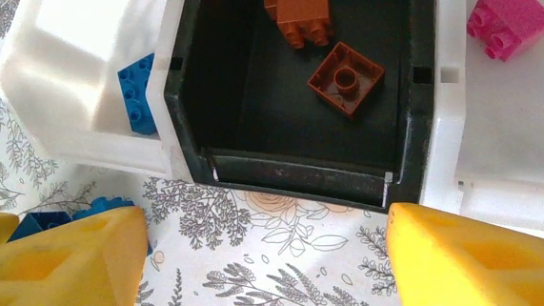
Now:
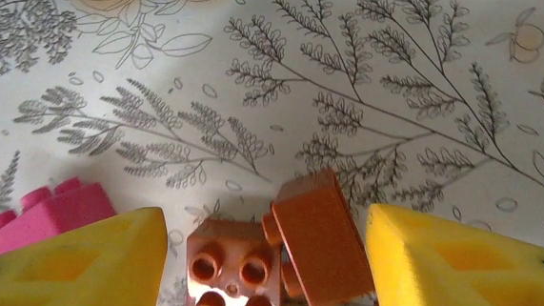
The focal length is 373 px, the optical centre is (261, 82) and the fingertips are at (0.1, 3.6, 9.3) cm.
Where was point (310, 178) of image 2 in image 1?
out of view
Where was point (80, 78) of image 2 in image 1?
[252, 259]
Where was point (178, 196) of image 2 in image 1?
out of view
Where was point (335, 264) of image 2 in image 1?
out of view
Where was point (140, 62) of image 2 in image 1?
[296, 252]
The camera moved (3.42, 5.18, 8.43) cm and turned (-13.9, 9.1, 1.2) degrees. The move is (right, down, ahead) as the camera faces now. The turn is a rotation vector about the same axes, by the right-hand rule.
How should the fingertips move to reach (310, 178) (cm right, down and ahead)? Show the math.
Same point in image 1: out of view, so can't triangulate
Estimated depth ≈ 12.4 cm
Right of the camera = (x - centre x) · depth / focal length = (310 - 261) · 12.4 / 373 = 1.6 cm
Down from the camera = (y - centre y) · depth / focal length = (178 - 82) · 12.4 / 373 = 3.2 cm
Offset = (right, down, depth) - fingertips = (1.6, 3.2, 12.4) - (0.1, 3.6, 9.3) = (1.5, -0.4, 3.1) cm
If I closed now, would that point be between the fingertips? no
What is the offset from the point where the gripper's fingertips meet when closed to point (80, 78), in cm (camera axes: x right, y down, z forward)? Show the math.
Same point in image 1: (252, 259)
Lens distortion: small
Corrected for the turn = (252, 259) rotated by (13.9, -9.1, -1.2) degrees = (197, 160)
Parallax in x = 197 - 80 = 117 px
Pixels from centre = 197 - 261 = -64 px
Depth = (focal length · move right - pixels from centre · move ahead) / parallax = (373 · 3.42 - (-64) · 8.43) / 117 = (1275.66 - (-539.52)) / 117 = 1815.18 / 117 = 15.5 cm
Right of the camera = (x - centre x) · depth / focal length = (80 - 261) · 15.5 / 373 = -7.5 cm
Down from the camera = (y - centre y) · depth / focal length = (78 - 82) · 15.5 / 373 = -0.2 cm
Offset = (right, down, depth) - fingertips = (-7.5, -0.2, 15.5) - (0.1, 3.6, 9.3) = (-7.6, -3.8, 6.2) cm
If I closed now, would that point be between the fingertips? no
